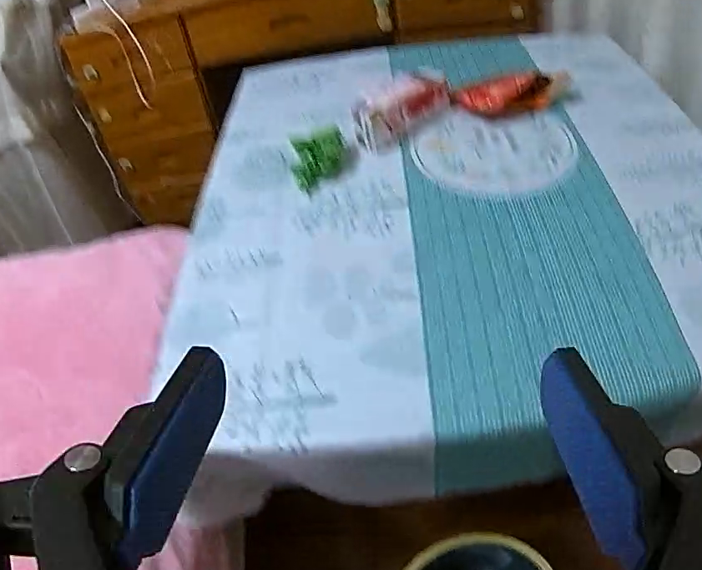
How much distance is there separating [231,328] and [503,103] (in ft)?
1.406

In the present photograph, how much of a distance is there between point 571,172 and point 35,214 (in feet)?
4.597

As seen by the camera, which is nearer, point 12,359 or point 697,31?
point 697,31

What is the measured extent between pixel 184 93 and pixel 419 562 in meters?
1.131

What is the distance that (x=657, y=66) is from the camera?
0.650 metres

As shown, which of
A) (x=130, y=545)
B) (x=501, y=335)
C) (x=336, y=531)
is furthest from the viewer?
(x=336, y=531)

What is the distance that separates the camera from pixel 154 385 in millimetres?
442

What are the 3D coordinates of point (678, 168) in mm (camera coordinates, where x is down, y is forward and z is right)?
(-129, 513, 389)

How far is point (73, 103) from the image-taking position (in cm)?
122.4

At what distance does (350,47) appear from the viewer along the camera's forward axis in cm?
112.1

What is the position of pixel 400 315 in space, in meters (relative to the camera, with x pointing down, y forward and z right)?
(0.027, 0.450, 0.043)

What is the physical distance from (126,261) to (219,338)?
14.12 inches

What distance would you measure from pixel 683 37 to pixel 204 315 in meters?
0.743

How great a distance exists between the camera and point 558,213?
499 mm

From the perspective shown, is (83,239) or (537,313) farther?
(83,239)

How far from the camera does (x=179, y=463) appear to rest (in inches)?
3.64

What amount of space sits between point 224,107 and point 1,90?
610mm

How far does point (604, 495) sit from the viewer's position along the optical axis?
0.079 meters

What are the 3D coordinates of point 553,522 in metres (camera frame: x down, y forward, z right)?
(0.471, 0.870, 0.379)

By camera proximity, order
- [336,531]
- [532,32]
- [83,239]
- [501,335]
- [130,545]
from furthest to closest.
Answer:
1. [83,239]
2. [532,32]
3. [336,531]
4. [501,335]
5. [130,545]

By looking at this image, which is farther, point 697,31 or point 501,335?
point 697,31

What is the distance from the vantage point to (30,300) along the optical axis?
2.346 feet

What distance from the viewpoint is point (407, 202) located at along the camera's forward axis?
0.544 meters
